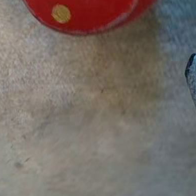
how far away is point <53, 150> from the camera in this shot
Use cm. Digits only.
25.9
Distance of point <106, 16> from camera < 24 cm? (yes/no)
Yes.
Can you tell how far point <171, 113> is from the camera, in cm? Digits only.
21.7
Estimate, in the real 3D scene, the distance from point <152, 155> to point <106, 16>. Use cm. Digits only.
14.9
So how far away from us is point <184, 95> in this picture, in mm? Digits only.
207
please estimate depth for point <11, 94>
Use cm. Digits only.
22.4
